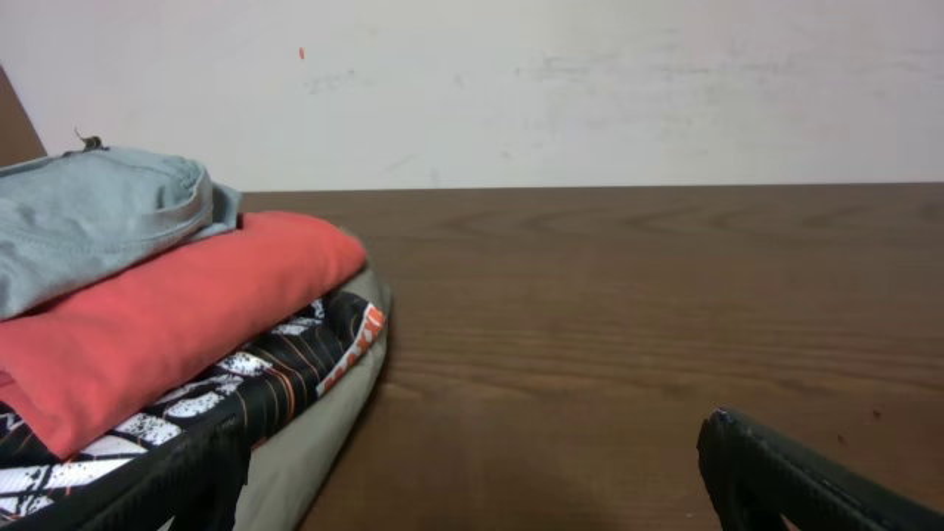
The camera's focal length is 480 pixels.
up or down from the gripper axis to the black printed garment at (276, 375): Down
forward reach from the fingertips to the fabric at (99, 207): 17.5 cm
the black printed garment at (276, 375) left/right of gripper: Left
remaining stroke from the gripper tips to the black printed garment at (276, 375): 13.5 cm
